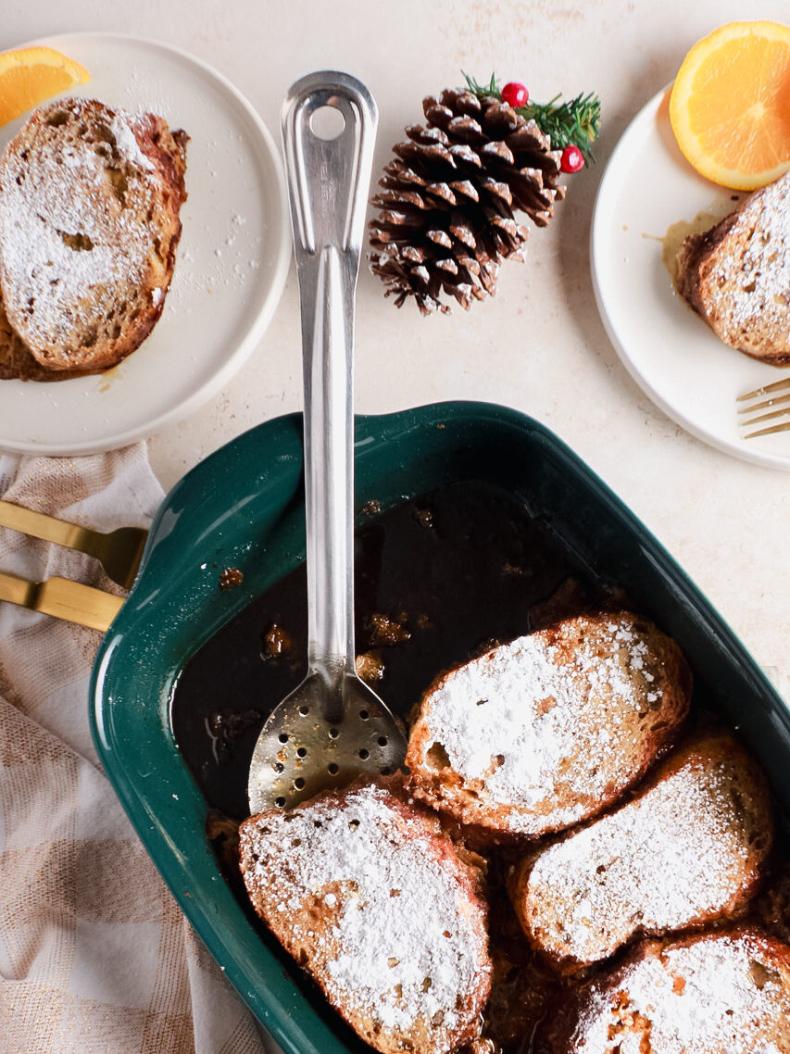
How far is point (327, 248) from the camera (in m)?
0.62
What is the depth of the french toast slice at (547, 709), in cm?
63.2
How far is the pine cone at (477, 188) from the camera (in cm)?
63.7
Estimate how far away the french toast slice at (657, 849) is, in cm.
62.3
